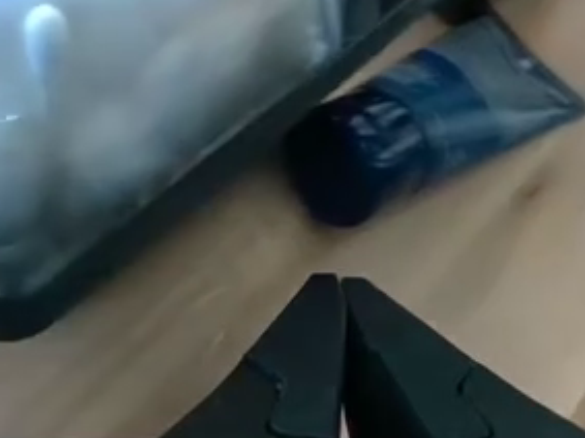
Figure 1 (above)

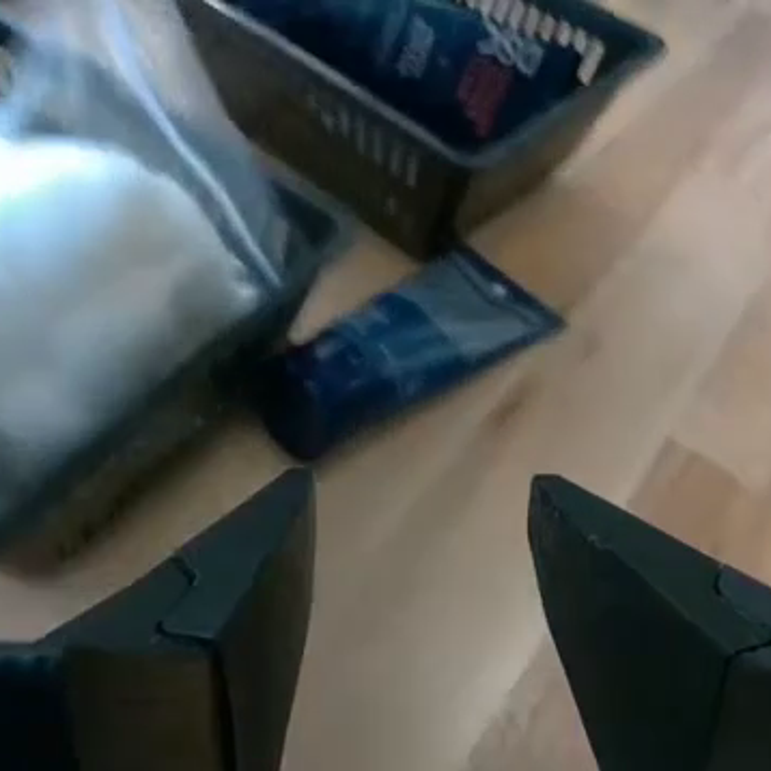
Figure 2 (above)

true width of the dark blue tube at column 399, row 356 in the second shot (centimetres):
3.1
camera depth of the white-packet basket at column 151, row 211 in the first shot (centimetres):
10.2
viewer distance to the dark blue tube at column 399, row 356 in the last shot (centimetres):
18.2
